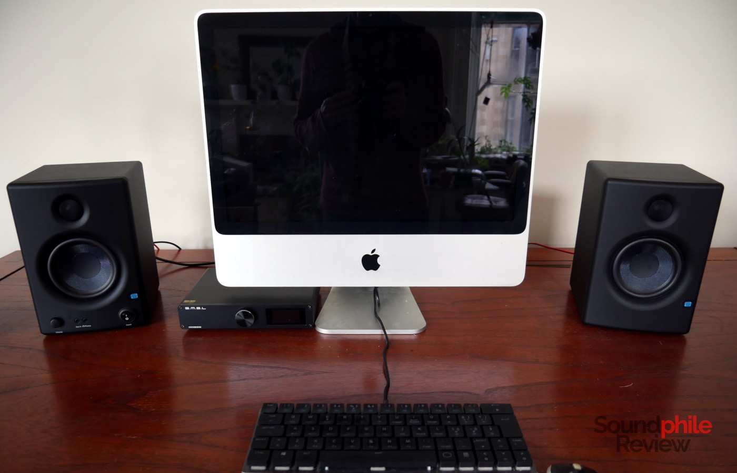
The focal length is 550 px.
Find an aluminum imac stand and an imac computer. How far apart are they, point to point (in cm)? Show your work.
Aluminum imac stand: pixel (362, 312), depth ≈ 86.2 cm
Imac computer: pixel (369, 151), depth ≈ 77.6 cm
Gap across the image ≈ 24.1 cm
Depth gap = 86.2 - 77.6 = 8.6 cm
Distance = √(gap across the image² + depth gap²) = √(24.1² + 8.6²) = 25.6 cm
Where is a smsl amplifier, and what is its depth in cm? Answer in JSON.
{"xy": [245, 306], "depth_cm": 81.3}
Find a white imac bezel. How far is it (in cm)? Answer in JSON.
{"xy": [351, 249], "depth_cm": 80.7}
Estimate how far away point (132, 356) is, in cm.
76.6
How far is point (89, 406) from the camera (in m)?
0.665
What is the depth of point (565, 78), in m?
1.084
